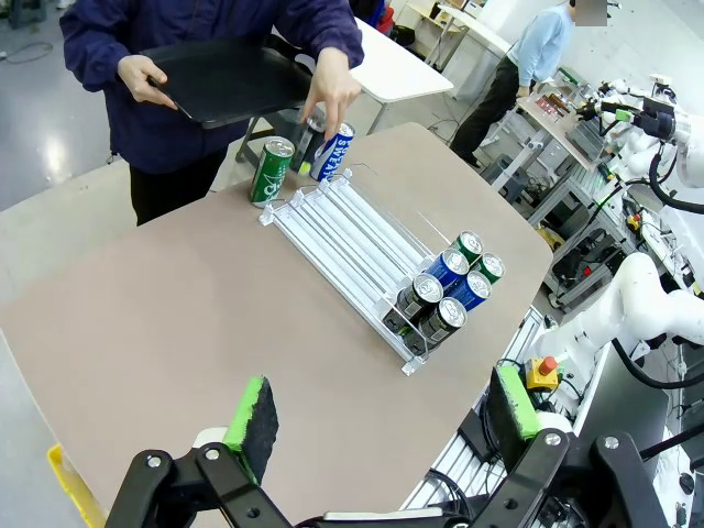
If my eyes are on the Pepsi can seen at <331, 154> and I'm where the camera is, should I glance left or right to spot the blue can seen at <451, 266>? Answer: right
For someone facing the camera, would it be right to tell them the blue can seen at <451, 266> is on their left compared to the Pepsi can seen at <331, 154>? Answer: yes
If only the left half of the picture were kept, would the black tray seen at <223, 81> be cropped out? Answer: no
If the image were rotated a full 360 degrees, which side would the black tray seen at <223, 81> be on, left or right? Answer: left
